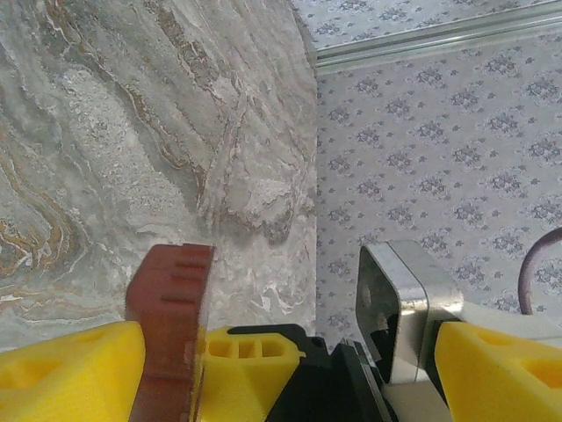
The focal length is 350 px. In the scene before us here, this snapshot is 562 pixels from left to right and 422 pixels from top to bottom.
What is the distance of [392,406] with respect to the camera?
0.489ft

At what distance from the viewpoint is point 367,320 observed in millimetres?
143

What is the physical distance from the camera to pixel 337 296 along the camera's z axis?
2.466 feet

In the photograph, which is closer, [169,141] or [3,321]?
[3,321]

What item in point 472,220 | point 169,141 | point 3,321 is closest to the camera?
point 3,321

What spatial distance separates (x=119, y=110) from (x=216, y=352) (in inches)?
8.12

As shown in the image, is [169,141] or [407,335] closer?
[407,335]

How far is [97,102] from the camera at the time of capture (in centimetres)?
25.1

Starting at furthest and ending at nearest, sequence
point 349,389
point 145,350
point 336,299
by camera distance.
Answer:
1. point 336,299
2. point 349,389
3. point 145,350

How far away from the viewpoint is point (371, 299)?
0.137 meters

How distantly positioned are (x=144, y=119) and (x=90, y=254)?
4.77 inches

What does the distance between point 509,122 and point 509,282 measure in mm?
305

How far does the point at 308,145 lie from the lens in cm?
68.1

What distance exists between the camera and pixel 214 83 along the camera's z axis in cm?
38.9

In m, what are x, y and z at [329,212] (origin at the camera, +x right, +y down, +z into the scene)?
(0.099, 0.002, 0.774)

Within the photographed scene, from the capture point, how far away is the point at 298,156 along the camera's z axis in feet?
2.059

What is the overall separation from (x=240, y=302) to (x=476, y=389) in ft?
1.243

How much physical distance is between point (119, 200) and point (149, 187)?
34 millimetres

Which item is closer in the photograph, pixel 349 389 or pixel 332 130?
pixel 349 389

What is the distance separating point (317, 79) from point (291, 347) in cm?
75.5

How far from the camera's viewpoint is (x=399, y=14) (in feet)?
2.164

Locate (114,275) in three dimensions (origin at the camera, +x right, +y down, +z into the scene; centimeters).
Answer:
(-13.1, 4.9, 26.2)

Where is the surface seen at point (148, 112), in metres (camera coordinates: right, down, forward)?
(-0.118, -0.085, 0.296)
